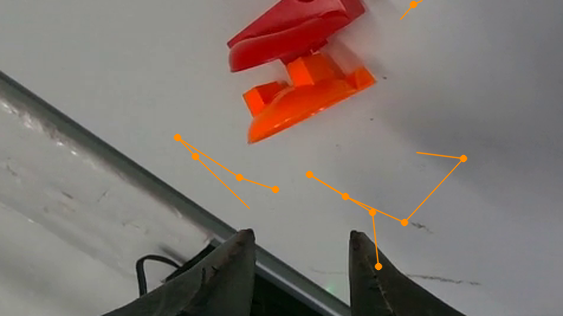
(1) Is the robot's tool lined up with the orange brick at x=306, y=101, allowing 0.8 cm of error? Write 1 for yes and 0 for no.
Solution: 0
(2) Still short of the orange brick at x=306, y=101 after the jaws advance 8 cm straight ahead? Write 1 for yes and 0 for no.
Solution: 0
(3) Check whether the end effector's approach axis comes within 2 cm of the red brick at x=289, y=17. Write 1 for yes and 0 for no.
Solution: 0
